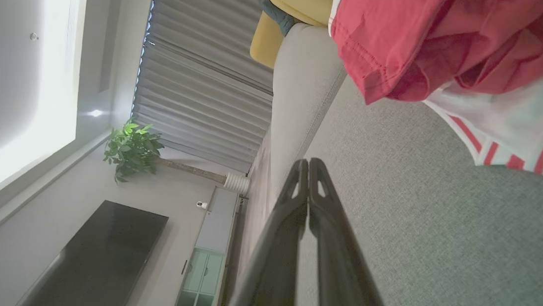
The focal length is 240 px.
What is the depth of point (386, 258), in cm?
19.2
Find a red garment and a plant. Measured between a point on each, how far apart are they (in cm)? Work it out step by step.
Red garment: pixel (476, 16), depth ≈ 11.3 cm
Plant: pixel (133, 146), depth ≈ 327.0 cm
Offset in the image plane ≈ 243.1 cm
Depth offset = 327.0 − 11.3 = 315.7 cm
Total distance = √(offset in the image plane² + depth offset²) = √(243.1² + 315.7²) = 398.5 cm
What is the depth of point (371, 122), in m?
0.273
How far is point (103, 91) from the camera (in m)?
3.369
